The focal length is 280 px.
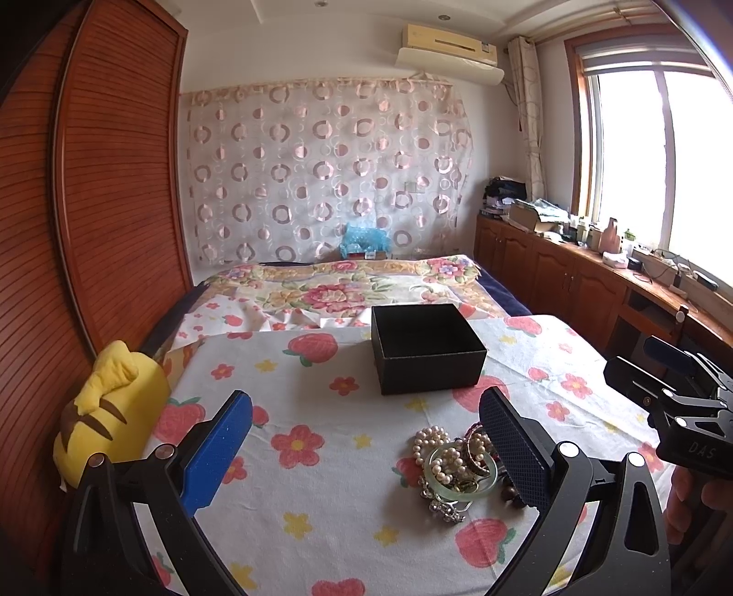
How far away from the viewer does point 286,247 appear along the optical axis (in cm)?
212.0

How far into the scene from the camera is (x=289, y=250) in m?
2.14

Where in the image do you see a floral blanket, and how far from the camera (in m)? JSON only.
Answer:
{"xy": [348, 284], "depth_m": 1.341}

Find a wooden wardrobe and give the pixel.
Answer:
[106, 184]

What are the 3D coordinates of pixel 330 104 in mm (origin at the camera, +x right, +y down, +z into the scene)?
(-268, -1536, 1664)

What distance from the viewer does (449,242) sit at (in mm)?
2278

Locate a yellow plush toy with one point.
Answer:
[110, 413]

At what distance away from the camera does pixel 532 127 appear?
5.109 feet

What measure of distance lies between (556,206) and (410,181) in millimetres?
1181

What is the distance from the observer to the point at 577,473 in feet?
0.16

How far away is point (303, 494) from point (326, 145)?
2.14 metres

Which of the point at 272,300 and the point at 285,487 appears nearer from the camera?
the point at 285,487

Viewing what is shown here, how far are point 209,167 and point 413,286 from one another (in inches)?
70.00

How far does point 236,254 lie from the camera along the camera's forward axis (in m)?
2.07

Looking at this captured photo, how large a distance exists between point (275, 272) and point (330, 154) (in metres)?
1.07

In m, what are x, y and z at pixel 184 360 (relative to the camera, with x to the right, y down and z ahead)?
(-0.393, 0.105, 0.514)

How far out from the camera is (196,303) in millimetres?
1016

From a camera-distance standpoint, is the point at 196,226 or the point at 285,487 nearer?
the point at 285,487

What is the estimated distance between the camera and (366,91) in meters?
1.65

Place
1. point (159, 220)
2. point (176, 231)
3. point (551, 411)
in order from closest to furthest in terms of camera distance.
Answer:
point (551, 411) < point (159, 220) < point (176, 231)
